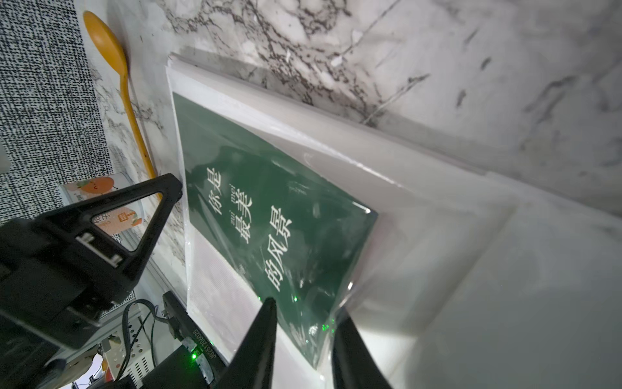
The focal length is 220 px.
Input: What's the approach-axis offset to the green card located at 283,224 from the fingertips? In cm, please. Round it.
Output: 3 centimetres
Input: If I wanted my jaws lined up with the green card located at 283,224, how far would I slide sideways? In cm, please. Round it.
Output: left by 1 centimetre
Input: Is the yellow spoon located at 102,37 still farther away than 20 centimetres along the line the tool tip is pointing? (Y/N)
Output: N
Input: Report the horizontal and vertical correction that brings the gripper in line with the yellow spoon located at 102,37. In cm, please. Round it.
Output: left by 17 centimetres / up by 11 centimetres
